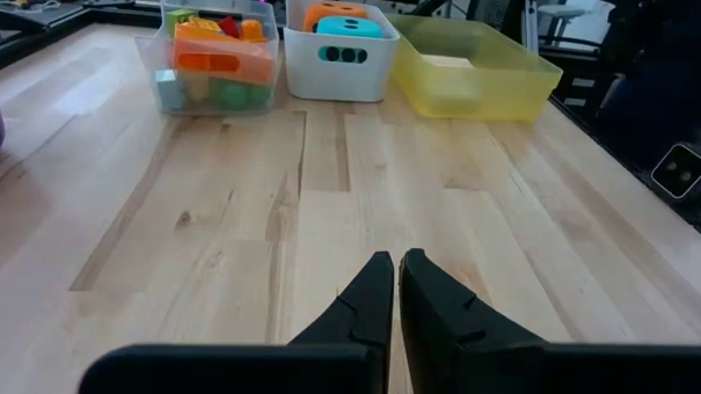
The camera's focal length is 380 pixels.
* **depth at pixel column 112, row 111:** 39.8 centimetres.
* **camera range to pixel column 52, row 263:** 23.8 centimetres.
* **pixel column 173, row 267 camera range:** 24.6 centimetres.
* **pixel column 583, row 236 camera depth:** 31.1 centimetres.
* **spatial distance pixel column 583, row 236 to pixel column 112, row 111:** 47.1 centimetres.
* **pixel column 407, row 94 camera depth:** 50.6 centimetres.
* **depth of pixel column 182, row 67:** 38.0 centimetres.
